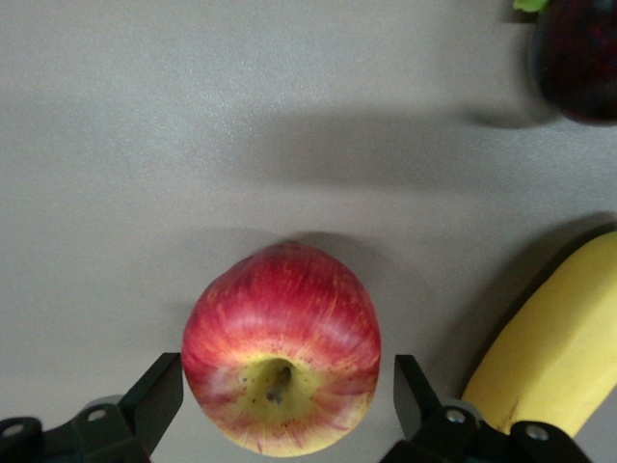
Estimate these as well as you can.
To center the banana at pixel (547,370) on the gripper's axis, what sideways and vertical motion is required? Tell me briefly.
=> I'd say 10.1 cm right and 1.2 cm up.
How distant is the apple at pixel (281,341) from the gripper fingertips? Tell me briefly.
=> roughly 5.8 cm
